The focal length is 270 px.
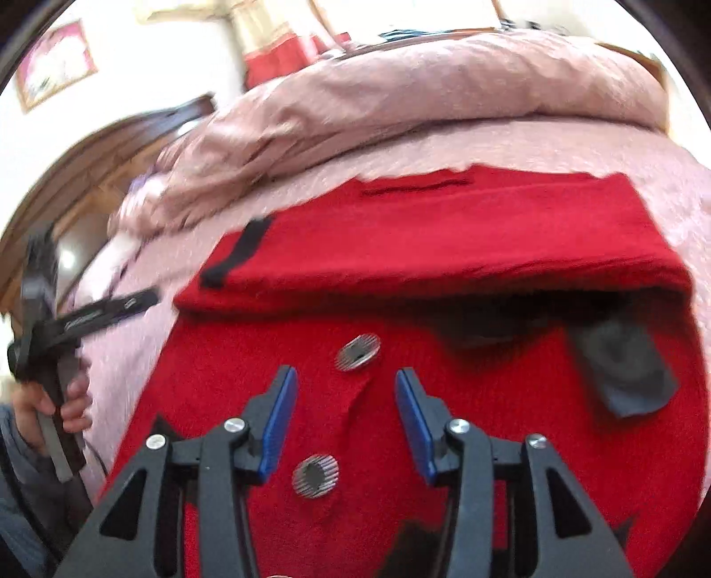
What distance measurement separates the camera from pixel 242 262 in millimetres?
226

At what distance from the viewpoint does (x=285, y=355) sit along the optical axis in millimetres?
173

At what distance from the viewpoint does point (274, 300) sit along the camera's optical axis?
19.3cm

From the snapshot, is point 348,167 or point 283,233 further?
point 348,167

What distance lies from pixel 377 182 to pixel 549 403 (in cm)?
28.6

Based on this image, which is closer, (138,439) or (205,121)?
(138,439)

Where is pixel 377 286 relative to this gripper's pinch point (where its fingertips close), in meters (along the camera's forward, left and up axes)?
(0.023, -0.018, 0.046)

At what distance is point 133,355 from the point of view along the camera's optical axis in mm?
277

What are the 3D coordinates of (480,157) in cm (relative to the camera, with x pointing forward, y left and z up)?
(27.3, -17.0, 18.3)

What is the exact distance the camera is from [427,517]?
8.5cm

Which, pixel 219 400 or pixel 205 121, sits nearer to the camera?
pixel 219 400

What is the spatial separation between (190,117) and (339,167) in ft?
5.58

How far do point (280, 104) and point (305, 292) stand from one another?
395 millimetres

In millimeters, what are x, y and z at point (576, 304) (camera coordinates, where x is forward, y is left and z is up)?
(108, -127, 0)

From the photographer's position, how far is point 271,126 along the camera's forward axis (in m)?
0.39

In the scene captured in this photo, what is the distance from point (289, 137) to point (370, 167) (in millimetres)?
164

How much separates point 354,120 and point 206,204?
351mm

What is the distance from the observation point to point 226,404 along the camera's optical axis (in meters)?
0.16

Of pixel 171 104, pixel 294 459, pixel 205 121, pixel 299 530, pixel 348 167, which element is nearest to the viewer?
pixel 299 530

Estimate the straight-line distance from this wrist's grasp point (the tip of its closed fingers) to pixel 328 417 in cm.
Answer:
2.4

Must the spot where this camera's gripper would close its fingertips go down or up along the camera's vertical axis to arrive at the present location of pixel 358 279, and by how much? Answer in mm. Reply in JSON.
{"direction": "up", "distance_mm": 50}

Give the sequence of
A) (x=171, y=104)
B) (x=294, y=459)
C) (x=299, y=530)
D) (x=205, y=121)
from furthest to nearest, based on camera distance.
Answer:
(x=171, y=104) → (x=205, y=121) → (x=294, y=459) → (x=299, y=530)

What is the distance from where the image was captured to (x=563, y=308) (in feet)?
0.37

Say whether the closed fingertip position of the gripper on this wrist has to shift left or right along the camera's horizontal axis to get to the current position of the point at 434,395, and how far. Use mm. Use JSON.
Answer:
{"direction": "right", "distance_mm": 43}

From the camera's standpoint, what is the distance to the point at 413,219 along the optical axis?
0.612 feet

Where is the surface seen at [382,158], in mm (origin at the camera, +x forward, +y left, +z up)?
(360, -58, 216)

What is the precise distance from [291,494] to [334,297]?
4.64 inches
